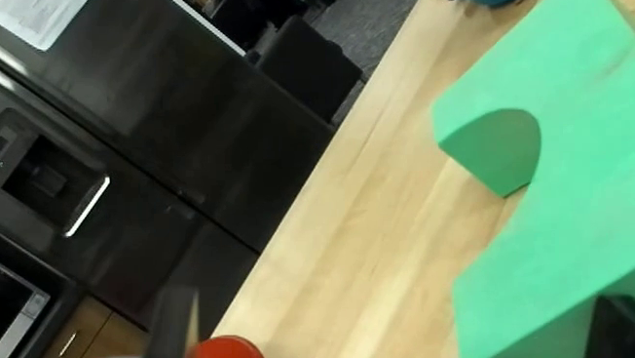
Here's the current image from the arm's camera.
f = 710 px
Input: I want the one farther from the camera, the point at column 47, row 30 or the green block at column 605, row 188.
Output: point at column 47, row 30
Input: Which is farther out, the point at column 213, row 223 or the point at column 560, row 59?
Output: point at column 213, row 223
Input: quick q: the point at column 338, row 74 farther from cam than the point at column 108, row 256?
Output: yes
